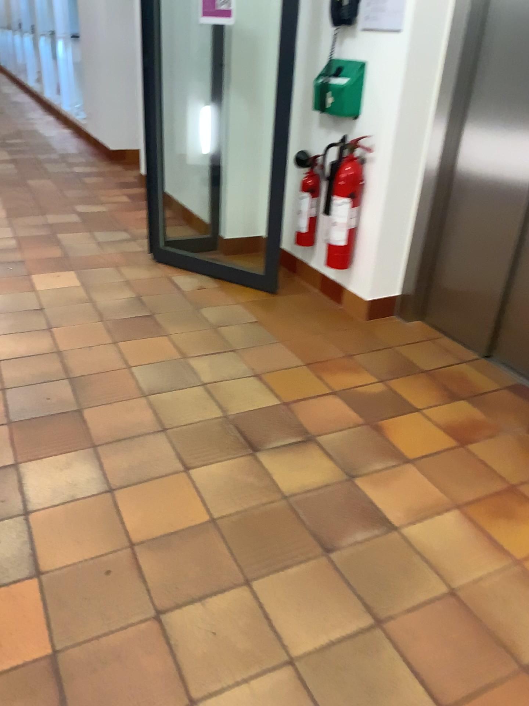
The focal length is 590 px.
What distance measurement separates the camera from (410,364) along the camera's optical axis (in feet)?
9.00

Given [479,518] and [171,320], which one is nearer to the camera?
[479,518]

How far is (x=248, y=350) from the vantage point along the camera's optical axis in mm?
2771

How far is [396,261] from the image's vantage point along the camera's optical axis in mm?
3043

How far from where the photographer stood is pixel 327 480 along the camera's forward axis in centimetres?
198

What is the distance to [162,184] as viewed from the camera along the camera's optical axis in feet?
15.5

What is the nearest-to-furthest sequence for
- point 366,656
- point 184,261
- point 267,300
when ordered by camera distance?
point 366,656 → point 267,300 → point 184,261

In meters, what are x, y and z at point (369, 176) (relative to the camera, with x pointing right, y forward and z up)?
(0.53, 2.95, 0.85)

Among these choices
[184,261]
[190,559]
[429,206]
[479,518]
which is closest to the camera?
[190,559]

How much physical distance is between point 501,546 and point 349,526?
0.45 metres

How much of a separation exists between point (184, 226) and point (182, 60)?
44.5 inches

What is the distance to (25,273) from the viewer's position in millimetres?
3461

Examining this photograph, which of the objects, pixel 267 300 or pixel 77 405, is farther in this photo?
pixel 267 300

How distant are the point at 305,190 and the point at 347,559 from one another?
221cm

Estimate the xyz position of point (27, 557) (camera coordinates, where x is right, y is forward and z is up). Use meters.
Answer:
(-0.65, 1.62, -0.59)

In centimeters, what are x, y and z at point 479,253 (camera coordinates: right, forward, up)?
(103, 280, 44)

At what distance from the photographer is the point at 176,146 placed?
4.58 metres

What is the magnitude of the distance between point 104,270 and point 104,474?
1900mm

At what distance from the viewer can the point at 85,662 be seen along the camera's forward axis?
1364mm

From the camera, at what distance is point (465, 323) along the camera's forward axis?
9.69 ft

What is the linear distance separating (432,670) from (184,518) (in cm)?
79

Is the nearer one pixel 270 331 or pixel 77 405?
pixel 77 405

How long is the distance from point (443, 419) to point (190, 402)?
3.33 feet
